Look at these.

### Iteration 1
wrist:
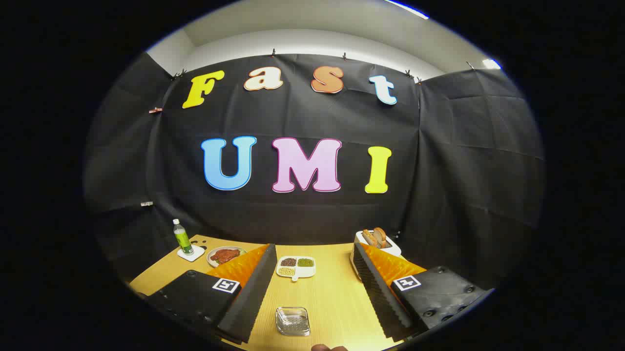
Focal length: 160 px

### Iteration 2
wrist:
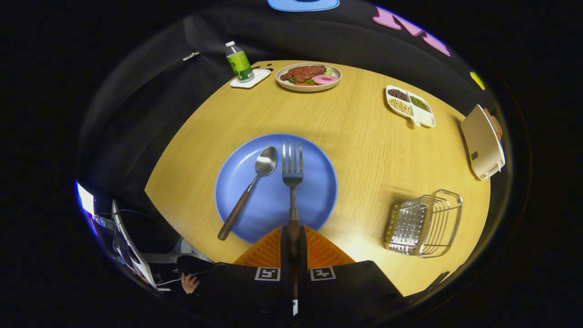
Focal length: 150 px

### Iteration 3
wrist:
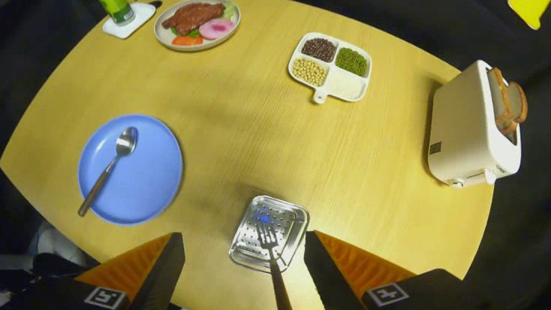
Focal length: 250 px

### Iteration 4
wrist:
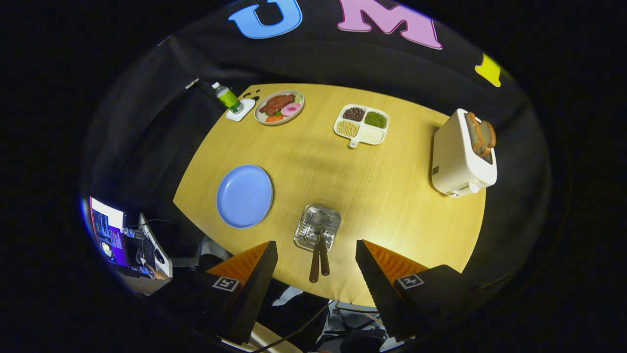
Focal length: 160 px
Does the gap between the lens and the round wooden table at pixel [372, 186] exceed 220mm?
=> yes
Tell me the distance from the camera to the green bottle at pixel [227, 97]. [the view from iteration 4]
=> Roughly 476mm.
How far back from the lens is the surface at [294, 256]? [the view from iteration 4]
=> I'd say 355mm.
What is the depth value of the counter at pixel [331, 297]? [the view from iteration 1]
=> It's about 375mm away.
